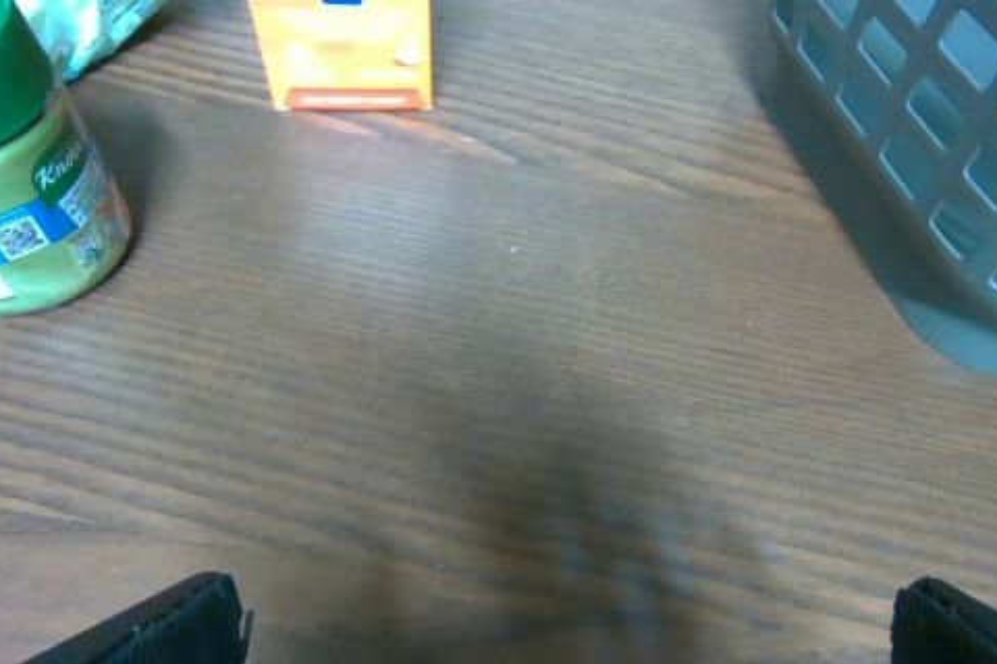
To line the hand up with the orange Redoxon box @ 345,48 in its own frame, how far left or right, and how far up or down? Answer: Move the gripper 0.089m to the left and 0.071m up.
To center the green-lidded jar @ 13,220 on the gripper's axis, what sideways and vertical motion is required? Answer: Approximately 0.158m to the left and 0.028m up.
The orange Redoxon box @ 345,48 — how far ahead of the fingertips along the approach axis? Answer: The orange Redoxon box @ 345,48 is 0.230m ahead.
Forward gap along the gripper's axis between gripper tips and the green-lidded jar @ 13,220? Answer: 0.120m more.
